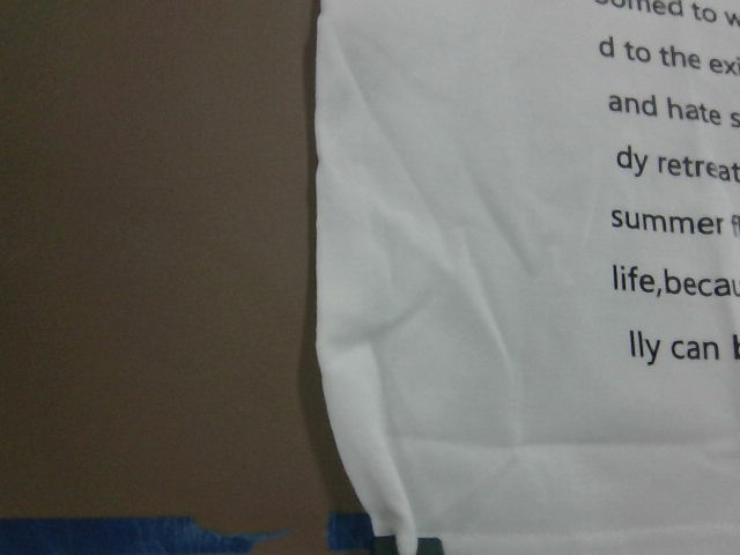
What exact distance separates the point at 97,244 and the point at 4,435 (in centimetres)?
5.7

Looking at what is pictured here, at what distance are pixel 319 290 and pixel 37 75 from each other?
109 mm

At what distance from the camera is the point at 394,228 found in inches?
6.85

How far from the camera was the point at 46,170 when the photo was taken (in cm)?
15.9

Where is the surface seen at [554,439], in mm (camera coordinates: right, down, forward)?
(58, 50, 170)

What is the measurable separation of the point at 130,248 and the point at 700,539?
0.658 ft

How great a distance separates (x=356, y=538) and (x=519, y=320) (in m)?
0.083

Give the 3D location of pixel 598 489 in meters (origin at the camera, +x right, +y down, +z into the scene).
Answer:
(0.072, 0.066, 0.169)

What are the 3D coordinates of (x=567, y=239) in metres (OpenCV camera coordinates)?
(0.067, -0.014, 0.184)

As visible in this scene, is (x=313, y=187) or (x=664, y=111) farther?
(x=664, y=111)

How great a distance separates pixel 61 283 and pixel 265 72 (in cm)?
9.1

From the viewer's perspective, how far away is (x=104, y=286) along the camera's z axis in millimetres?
156

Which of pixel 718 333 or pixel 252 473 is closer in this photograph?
pixel 252 473

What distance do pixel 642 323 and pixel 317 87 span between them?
13.6 cm

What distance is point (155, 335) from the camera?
156 mm

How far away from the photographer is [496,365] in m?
0.171

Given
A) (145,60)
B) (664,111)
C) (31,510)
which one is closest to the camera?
(31,510)

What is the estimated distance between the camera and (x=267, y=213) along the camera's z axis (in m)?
0.169

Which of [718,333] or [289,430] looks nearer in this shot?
[289,430]

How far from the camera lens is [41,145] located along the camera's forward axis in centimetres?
16.0

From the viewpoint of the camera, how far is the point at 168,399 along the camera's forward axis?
0.503 feet

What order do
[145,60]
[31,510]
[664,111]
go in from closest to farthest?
1. [31,510]
2. [145,60]
3. [664,111]

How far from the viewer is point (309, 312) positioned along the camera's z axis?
165 mm
